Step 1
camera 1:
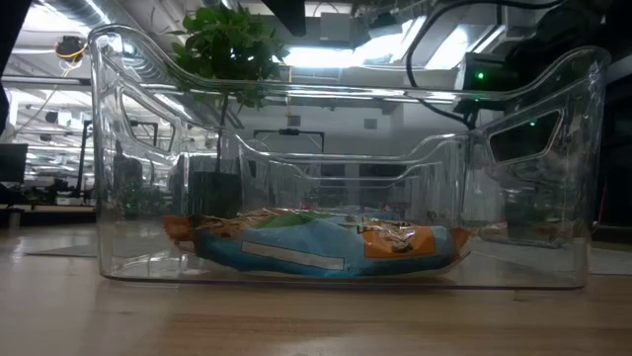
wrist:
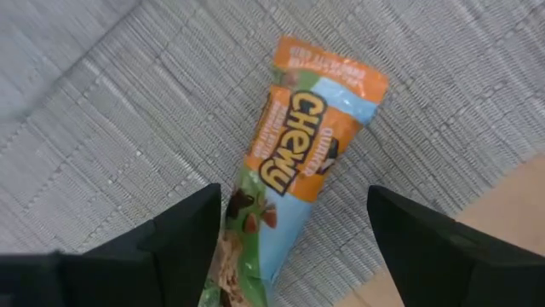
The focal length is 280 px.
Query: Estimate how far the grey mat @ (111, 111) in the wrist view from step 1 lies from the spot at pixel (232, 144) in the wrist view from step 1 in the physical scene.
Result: 5.6cm.
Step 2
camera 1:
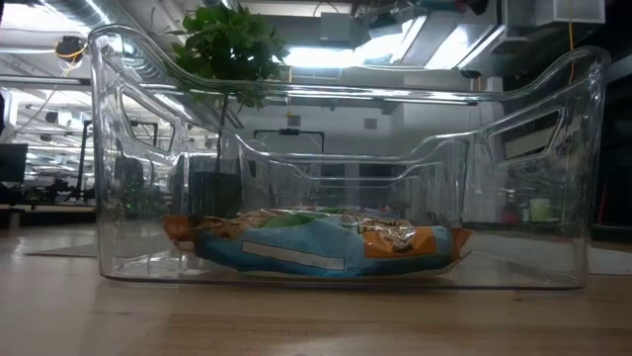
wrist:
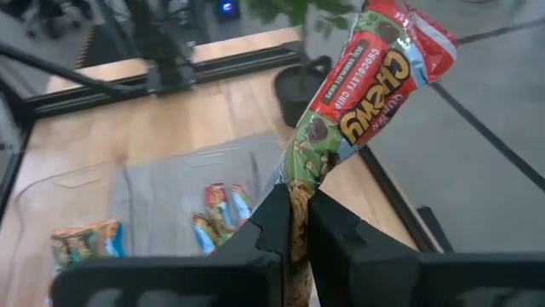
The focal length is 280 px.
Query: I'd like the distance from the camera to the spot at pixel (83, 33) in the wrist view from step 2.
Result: 226.3cm.
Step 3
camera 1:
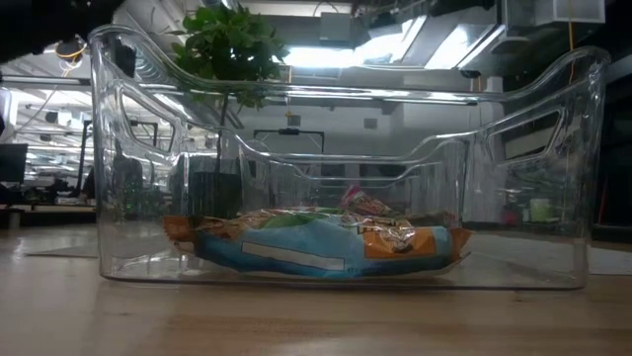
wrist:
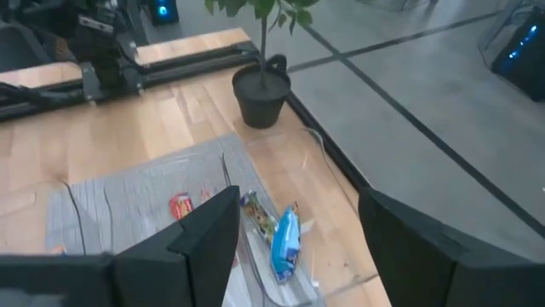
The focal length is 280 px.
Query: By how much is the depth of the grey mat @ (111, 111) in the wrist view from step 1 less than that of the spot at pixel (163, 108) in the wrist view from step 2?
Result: 58.0cm.
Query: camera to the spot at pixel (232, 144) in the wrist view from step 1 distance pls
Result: 11.9cm.
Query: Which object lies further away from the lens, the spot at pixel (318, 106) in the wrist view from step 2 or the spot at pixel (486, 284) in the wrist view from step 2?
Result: The spot at pixel (318, 106) in the wrist view from step 2.
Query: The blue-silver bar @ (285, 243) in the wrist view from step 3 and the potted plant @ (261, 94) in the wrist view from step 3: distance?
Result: 29.6cm.
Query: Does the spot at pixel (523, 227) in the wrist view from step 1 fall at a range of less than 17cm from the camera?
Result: Yes.
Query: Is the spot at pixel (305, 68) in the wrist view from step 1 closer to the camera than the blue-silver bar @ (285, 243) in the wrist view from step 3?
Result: Yes.
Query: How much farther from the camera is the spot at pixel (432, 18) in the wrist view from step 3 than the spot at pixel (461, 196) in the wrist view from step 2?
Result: 148.2cm.
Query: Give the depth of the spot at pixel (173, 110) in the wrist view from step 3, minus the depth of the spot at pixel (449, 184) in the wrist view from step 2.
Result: -83.0cm.
